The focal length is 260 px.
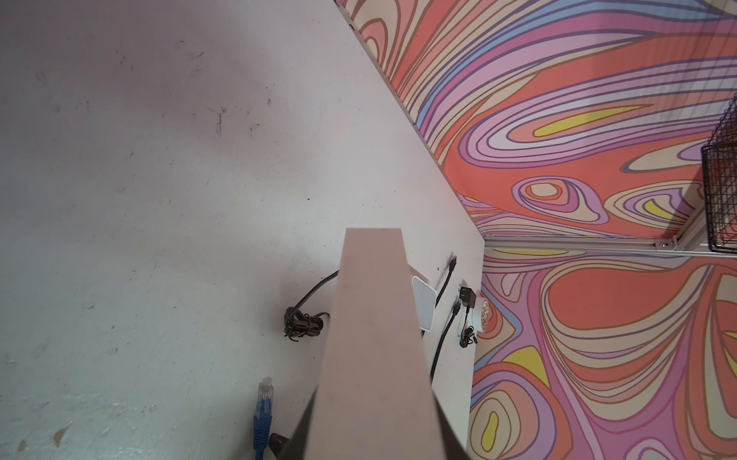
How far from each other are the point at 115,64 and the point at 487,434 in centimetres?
96.7

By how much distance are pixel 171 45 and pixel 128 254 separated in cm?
13.7

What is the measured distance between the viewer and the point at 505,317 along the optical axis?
794mm

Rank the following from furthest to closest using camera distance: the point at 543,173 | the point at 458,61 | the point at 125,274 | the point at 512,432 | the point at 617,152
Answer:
1. the point at 512,432
2. the point at 543,173
3. the point at 617,152
4. the point at 458,61
5. the point at 125,274

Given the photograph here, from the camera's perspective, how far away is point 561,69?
0.36m

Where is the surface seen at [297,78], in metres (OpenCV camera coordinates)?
(-0.075, -0.142, 0.265)

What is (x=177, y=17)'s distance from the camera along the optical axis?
18.3cm

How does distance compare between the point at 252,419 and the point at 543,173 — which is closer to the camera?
the point at 252,419

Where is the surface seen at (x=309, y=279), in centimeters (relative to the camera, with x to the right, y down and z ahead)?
(-6.5, 5.3, 27.4)

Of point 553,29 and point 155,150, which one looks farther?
point 553,29

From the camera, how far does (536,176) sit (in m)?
0.57

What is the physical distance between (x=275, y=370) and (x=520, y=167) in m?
0.57

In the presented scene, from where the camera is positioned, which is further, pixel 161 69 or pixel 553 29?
pixel 553 29

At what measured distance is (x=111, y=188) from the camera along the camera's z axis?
0.15m

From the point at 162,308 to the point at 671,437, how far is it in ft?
3.04

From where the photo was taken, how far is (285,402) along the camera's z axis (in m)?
0.25

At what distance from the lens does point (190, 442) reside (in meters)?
0.19

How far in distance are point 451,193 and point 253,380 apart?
523 millimetres

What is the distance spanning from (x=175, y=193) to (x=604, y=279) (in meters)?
0.94

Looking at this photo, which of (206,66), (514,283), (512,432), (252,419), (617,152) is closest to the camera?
(206,66)

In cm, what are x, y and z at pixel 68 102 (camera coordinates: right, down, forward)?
(-16.7, -6.4, 14.2)

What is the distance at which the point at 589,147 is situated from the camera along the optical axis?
470 millimetres

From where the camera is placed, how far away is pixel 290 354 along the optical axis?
0.832 ft
